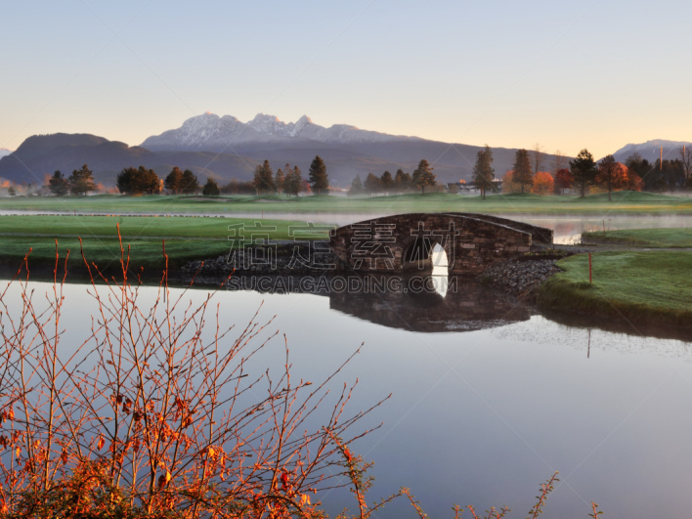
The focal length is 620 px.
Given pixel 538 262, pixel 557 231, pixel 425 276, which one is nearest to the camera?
pixel 538 262

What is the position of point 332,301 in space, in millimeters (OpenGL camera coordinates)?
(-648, -2058, -30184)

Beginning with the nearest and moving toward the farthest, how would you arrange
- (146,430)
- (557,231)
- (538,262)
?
(146,430) → (538,262) → (557,231)

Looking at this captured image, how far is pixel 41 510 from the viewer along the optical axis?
16.8ft

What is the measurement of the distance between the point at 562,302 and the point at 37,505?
24668mm

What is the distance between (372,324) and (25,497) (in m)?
20.0

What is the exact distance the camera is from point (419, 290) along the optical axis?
33.7 meters

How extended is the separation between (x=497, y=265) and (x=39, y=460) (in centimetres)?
3266

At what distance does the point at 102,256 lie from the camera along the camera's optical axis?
42362 mm

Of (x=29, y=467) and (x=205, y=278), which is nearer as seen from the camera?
(x=29, y=467)

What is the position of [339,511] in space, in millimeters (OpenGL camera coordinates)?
(-106, -4186, -10242)

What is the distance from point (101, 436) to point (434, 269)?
39.5 m

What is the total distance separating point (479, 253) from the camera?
122ft

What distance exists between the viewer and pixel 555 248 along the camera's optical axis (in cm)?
3724

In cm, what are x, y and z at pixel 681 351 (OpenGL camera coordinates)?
(1046, -286, -1930)

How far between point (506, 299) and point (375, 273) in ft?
37.5

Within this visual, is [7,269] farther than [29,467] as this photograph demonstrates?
Yes

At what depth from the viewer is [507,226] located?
37.9 metres

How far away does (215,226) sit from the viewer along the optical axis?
187 feet

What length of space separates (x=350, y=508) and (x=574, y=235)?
4807 centimetres

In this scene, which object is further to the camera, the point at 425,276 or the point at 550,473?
the point at 425,276

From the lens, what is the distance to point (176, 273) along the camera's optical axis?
128 ft

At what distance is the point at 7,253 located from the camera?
4369 cm
